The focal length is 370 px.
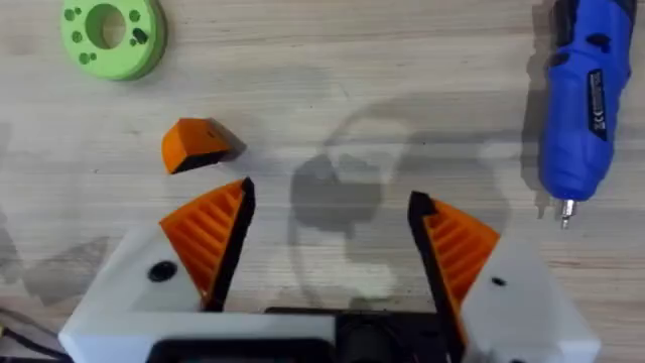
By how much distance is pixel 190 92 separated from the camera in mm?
336

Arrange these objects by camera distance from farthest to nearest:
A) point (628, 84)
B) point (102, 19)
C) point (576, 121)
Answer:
point (102, 19)
point (628, 84)
point (576, 121)

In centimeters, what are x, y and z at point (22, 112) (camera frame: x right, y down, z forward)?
(-29.4, -6.2, 35.6)

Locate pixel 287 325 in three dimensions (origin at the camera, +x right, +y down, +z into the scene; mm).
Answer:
(-13, 49, 122)

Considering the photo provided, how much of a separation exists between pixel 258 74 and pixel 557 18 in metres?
0.240

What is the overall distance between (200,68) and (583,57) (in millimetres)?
304

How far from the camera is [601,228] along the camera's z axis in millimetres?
312

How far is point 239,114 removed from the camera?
33.3 cm

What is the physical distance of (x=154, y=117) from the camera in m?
0.342

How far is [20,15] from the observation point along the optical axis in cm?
34.3

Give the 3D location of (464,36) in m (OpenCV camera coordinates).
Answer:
(0.113, -0.115, 0.304)

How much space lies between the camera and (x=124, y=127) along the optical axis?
0.347 meters

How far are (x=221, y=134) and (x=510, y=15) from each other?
10.42 inches

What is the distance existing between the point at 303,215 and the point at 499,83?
0.202 meters

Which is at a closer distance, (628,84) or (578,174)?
(578,174)

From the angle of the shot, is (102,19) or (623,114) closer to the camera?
(623,114)

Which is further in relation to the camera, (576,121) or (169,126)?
(169,126)

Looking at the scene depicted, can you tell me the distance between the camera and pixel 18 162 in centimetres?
36.4

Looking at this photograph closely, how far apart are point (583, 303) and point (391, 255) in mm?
170

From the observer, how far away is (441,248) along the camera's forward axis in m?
0.175

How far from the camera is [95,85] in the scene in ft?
1.130

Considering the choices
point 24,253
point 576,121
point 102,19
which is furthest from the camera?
point 24,253

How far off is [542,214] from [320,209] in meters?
0.192
